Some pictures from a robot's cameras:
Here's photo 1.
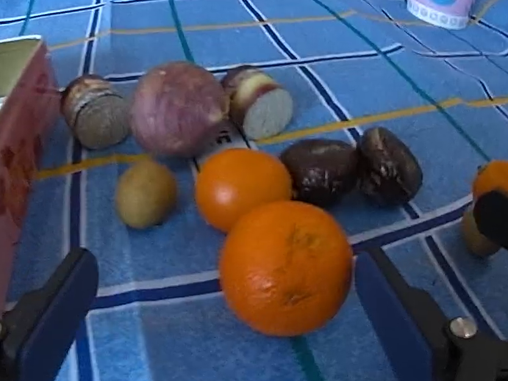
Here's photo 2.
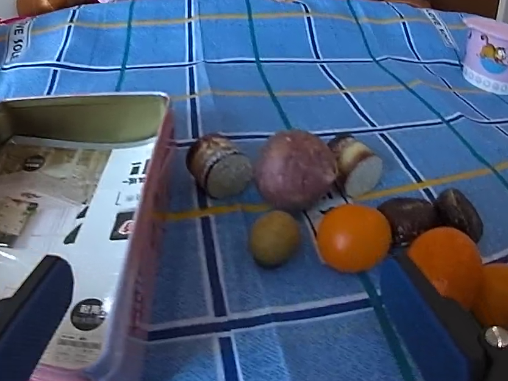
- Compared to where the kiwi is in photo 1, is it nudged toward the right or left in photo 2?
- Right
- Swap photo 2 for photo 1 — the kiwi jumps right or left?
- Left
